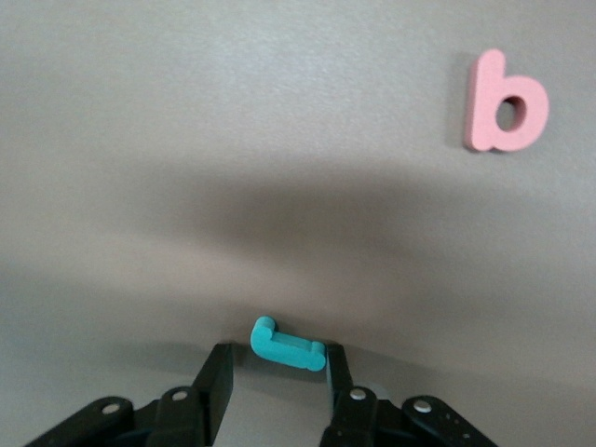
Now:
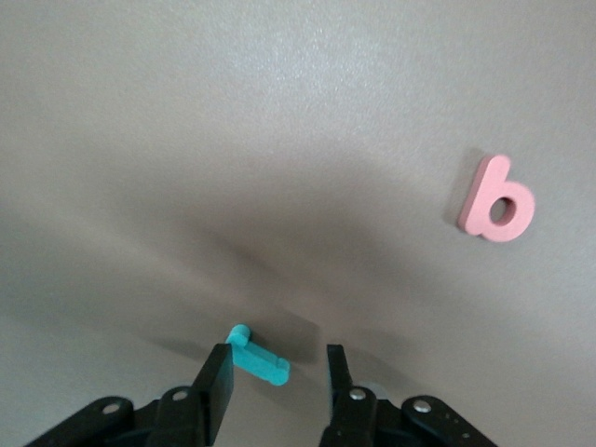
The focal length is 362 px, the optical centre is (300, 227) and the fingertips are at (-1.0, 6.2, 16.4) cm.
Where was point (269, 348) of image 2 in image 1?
[300, 335]
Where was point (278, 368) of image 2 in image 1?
[314, 353]
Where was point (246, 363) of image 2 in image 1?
[275, 354]
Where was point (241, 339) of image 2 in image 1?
[265, 331]
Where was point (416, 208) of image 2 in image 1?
[413, 139]
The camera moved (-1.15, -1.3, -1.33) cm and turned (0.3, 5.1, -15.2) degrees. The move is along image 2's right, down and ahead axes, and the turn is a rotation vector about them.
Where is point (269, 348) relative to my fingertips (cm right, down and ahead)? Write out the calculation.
Match in image 1: (300, 335)
Lens distortion: small
With the camera's turn undone = (300, 335) rotated by (-0.3, -5.1, 15.2) degrees = (239, 330)
Disparity in x = 239 − 269 = -30 px
Pixels from centre = 239 − 300 = -61 px
Depth = (focal length × move right − pixels from centre × move ahead) ÷ disparity = (362 × (-1.15) − (-61) × (-1.33)) ÷ (-30) = (-416.3 − 81.13) ÷ (-30) = -497.43 ÷ (-30) = 16.6 cm
Right of the camera = (x − centre x) × depth ÷ focal length = (269 − 300) × 16.6 ÷ 362 = -1.4 cm
Down from the camera = (y − centre y) × depth ÷ focal length = (348 − 227) × 16.6 ÷ 362 = 5.5 cm
From the fingertips = (right, down, depth) − fingertips = (-1.4, 5.5, 16.6) − (-1.0, 6.2, 16.4) = (-0.4, -0.7, 0.2) cm
If I closed now, would that point be between the fingertips? yes
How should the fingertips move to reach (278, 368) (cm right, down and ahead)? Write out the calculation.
Match in image 1: (314, 353)
Lens distortion: small
With the camera's turn undone = (314, 353) rotated by (-0.3, -5.1, 15.2) degrees = (248, 351)
Disparity in x = 248 − 278 = -30 px
Pixels from centre = 248 − 300 = -52 px
Depth = (focal length × move right − pixels from centre × move ahead) ÷ disparity = (362 × (-1.15) − (-52) × (-1.33)) ÷ (-30) = (-416.3 − 69.16) ÷ (-30) = -485.46 ÷ (-30) = 16.2 cm
Right of the camera = (x − centre x) × depth ÷ focal length = (278 − 300) × 16.2 ÷ 362 = -1.0 cm
Down from the camera = (y − centre y) × depth ÷ focal length = (368 − 227) × 16.2 ÷ 362 = 6.3 cm
From the fingertips = (right, down, depth) − fingertips = (-1.0, 6.3, 16.2) − (-1.0, 6.2, 16.4) = (0.0, 0.1, -0.2) cm
If I closed now, would that point be between the fingertips? yes
